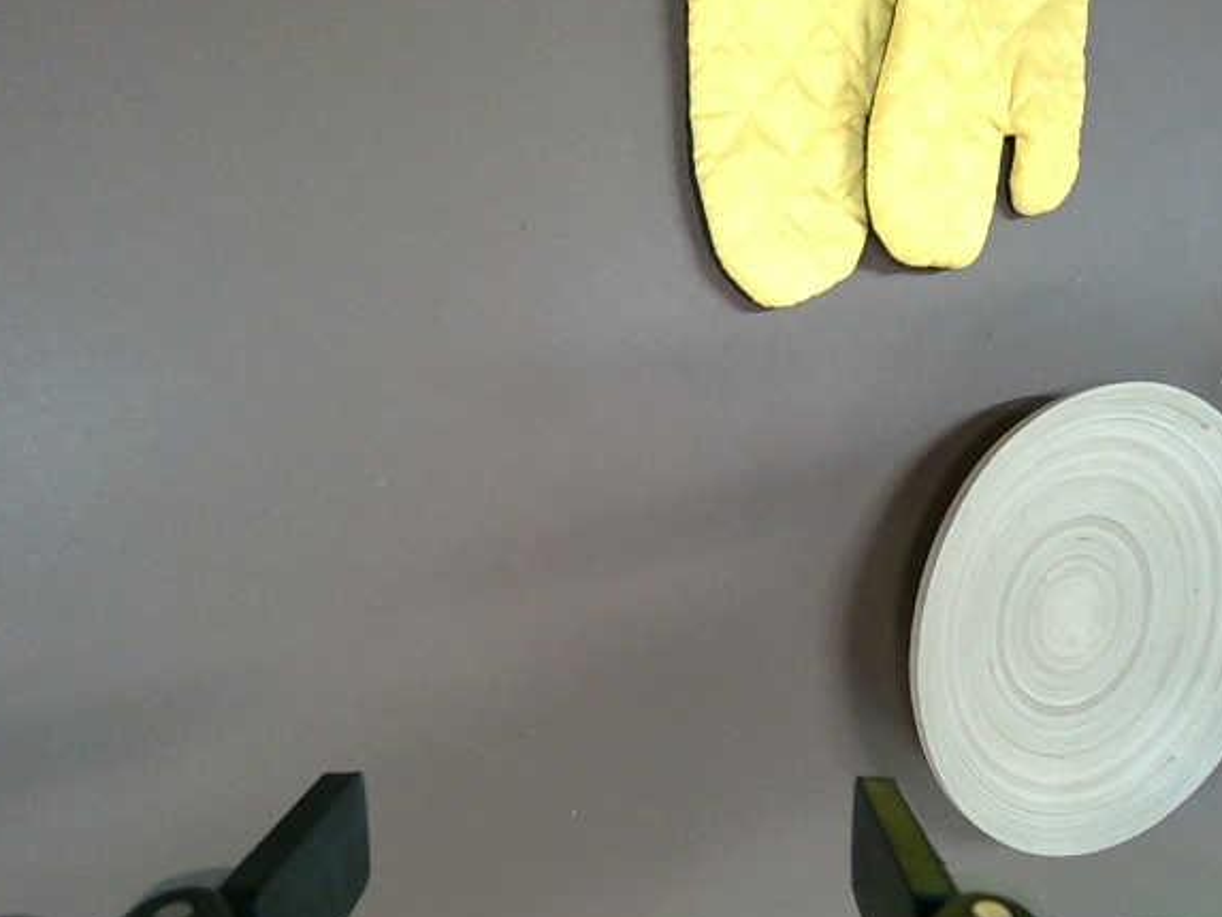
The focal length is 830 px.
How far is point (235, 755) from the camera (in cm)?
38.1
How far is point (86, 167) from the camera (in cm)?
33.4
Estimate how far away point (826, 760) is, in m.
0.499
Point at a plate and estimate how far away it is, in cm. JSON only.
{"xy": [1097, 610], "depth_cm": 53.8}
